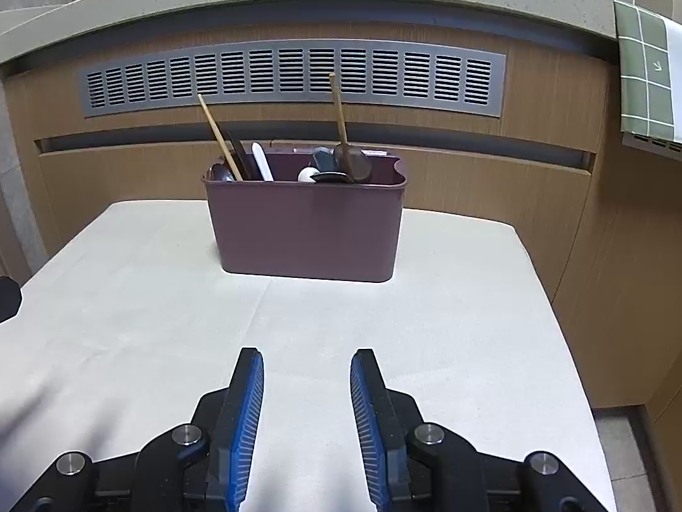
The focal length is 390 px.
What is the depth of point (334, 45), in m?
0.408
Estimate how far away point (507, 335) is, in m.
0.309
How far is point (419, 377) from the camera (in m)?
0.279
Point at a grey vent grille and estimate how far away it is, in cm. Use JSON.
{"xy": [408, 73], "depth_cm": 41.1}
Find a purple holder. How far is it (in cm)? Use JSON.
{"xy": [284, 226], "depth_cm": 35.9}
